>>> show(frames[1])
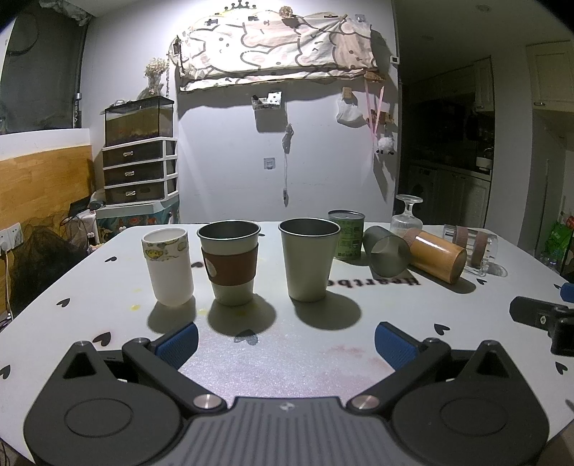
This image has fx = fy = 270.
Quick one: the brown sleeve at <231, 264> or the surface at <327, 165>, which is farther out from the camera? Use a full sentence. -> Between the surface at <327, 165> and the brown sleeve at <231, 264>, the more distant from the lens is the surface at <327, 165>.
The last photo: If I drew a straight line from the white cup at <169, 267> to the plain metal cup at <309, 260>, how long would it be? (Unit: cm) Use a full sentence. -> As the crow flies, the white cup at <169, 267> to the plain metal cup at <309, 260> is 18.4 centimeters.
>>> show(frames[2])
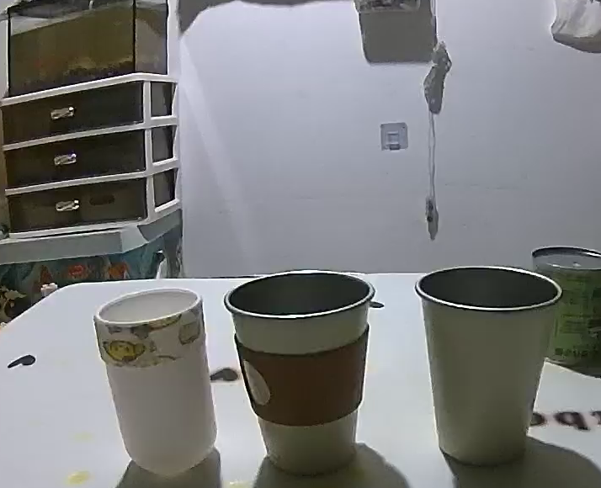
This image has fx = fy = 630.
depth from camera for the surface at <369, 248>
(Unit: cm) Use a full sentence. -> The surface at <369, 248> appears at a camera distance of 138.3 centimeters.
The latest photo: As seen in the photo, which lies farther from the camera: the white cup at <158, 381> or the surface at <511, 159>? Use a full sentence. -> Of the white cup at <158, 381> and the surface at <511, 159>, the one with the larger depth is the surface at <511, 159>.
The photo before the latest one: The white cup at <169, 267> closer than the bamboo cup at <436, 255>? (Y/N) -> Y
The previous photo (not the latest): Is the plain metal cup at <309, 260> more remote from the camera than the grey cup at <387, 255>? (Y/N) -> N
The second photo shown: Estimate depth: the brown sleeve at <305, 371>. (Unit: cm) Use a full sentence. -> In camera coordinates, the brown sleeve at <305, 371> has a depth of 33.2 centimeters.
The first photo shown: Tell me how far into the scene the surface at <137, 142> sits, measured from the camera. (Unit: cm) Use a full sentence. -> From the lens, the surface at <137, 142> is about 96.3 centimeters away.
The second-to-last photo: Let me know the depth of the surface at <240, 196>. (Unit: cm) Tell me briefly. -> The surface at <240, 196> is at a depth of 132.3 centimeters.
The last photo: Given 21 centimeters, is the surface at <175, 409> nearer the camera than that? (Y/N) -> N
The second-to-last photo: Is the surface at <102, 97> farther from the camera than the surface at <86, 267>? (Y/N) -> Y
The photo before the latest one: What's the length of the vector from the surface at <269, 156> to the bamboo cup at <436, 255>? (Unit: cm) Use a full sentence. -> The real-world distance between the surface at <269, 156> and the bamboo cup at <436, 255> is approximately 103.0 centimeters.
